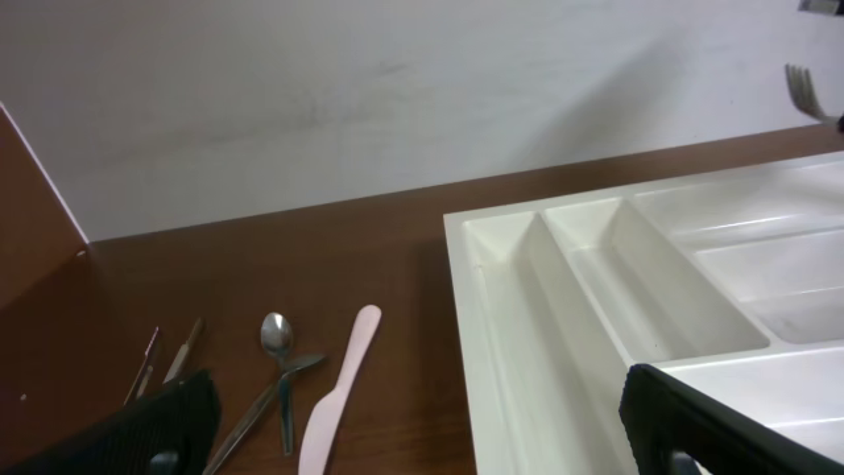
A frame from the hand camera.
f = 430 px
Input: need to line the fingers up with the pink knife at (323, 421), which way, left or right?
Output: left
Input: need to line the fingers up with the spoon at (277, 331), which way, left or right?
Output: left
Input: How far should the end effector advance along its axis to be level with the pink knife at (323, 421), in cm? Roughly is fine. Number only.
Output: 14
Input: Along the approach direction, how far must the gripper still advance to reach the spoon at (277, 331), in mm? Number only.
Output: 225
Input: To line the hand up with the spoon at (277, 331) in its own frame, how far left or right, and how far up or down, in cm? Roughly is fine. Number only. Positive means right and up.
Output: (-13, -16)
